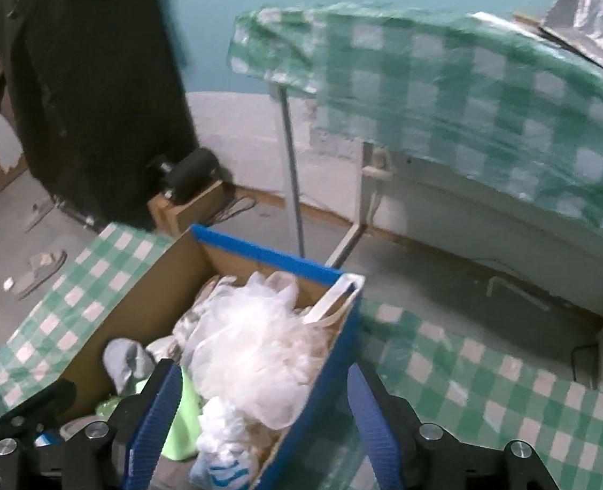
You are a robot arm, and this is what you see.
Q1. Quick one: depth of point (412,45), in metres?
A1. 0.302 m

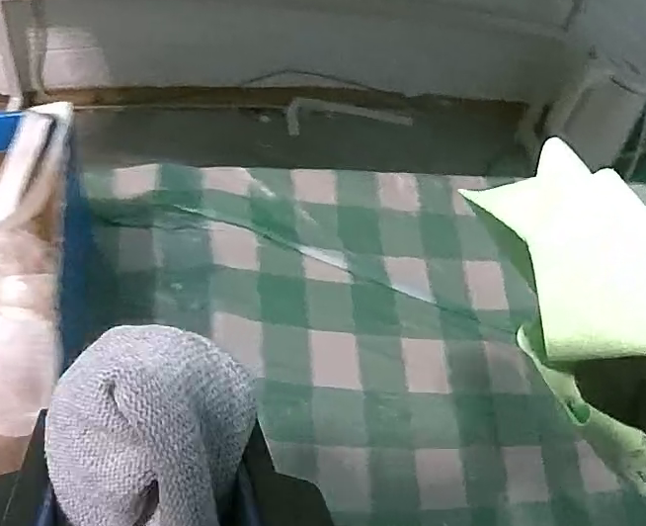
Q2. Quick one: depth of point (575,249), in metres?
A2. 0.143 m

